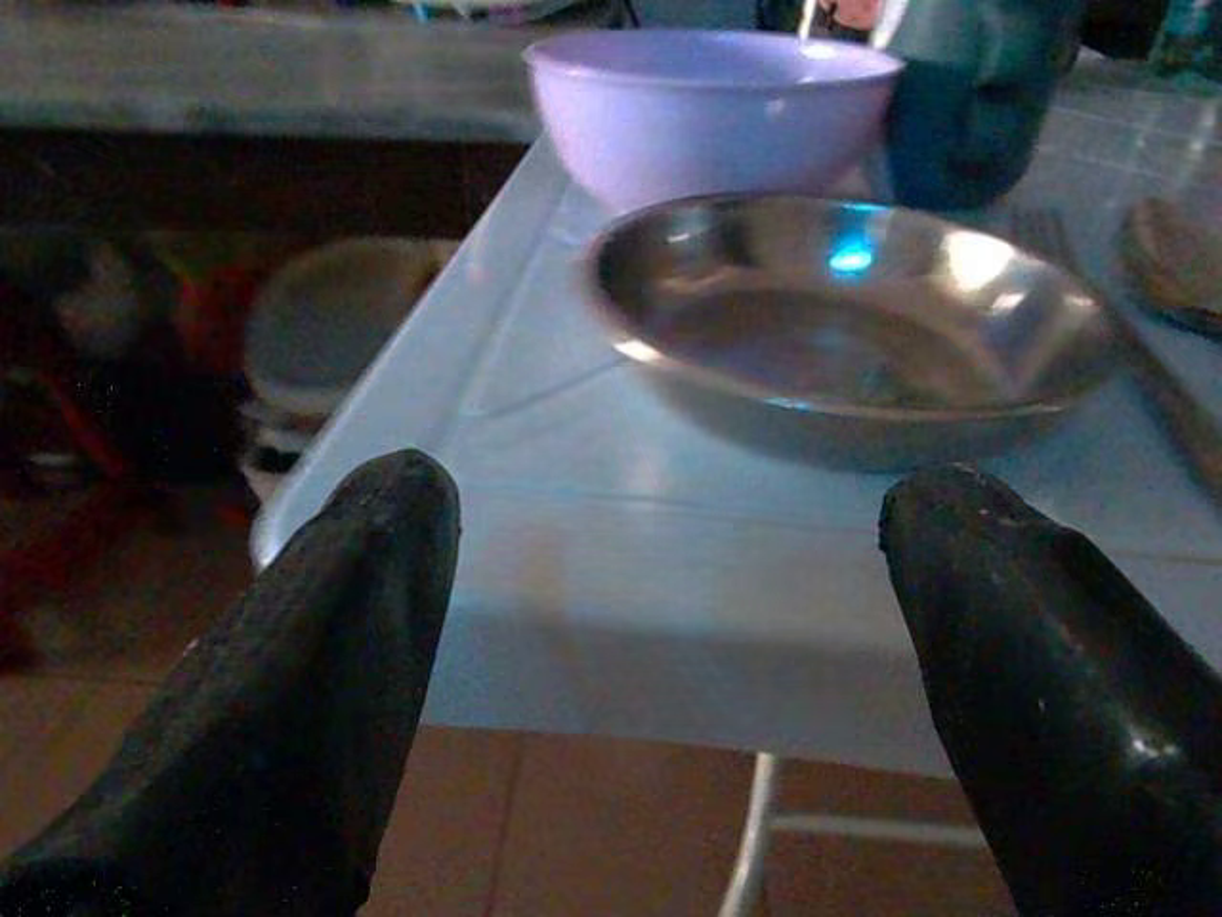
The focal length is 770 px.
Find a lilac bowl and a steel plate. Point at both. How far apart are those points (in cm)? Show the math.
Lilac bowl: pixel (707, 115), depth ≈ 24.1 cm
Steel plate: pixel (850, 325), depth ≈ 23.9 cm
Difference in the image plane ≈ 8.0 cm
Depth difference = 24.1 - 23.9 = 0.2 cm
Straight-line distance = √(difference in the image plane² + depth difference²) = √(8.0² + 0.2²) = 8.0 cm
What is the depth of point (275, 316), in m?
1.028
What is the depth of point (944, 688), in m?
0.084
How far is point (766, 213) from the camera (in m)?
0.245
